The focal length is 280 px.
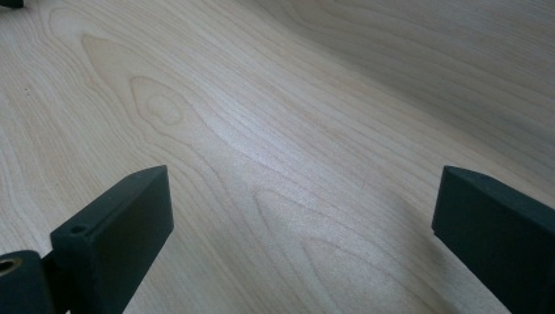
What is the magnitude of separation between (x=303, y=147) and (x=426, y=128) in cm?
5.3

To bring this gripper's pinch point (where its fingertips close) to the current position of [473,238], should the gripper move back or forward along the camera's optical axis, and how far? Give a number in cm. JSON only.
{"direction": "back", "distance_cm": 3.8}

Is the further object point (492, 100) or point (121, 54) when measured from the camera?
point (121, 54)

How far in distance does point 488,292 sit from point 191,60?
0.517 feet

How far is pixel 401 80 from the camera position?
0.439ft

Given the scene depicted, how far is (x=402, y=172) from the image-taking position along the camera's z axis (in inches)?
4.43

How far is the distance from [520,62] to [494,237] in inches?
4.38

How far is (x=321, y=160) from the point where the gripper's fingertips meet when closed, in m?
0.013

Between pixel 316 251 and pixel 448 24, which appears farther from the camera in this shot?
pixel 448 24

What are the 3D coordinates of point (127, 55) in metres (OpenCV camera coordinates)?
(-0.080, -0.055, 0.153)

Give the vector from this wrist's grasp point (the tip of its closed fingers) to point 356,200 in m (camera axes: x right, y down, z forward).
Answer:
(0.022, 0.008, -0.004)

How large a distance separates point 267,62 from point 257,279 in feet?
0.335

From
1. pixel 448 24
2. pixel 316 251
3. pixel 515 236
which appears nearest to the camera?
pixel 515 236

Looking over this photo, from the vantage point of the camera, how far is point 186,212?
0.111 meters

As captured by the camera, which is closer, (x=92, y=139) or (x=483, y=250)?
(x=483, y=250)

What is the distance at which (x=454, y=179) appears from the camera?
0.260ft

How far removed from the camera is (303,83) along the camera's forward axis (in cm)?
13.7

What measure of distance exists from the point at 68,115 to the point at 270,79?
9.9 cm

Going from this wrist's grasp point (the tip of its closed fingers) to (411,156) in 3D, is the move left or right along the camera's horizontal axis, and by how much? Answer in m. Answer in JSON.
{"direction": "right", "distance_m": 0.046}

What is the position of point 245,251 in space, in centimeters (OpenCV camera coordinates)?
(-1.1, 3.4, 10.2)

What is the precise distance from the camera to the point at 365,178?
0.112 m

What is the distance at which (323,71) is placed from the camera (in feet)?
0.457

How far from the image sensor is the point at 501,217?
0.066m

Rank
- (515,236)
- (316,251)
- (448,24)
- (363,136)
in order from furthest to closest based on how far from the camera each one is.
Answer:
(448,24)
(363,136)
(316,251)
(515,236)

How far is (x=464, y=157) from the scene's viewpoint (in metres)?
0.114

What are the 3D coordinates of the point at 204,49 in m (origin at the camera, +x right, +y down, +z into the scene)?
(-0.038, -0.058, 0.151)

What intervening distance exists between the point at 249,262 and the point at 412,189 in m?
0.068
